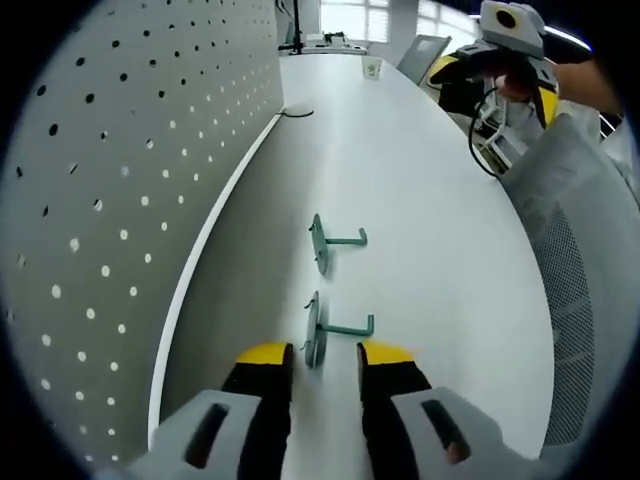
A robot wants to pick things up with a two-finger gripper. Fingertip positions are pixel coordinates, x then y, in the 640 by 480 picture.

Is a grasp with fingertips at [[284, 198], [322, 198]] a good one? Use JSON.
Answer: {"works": false, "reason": "misses"}

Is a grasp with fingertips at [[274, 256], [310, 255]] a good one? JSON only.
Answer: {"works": false, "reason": "misses"}

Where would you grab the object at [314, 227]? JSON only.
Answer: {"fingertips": [[298, 251], [340, 244]]}

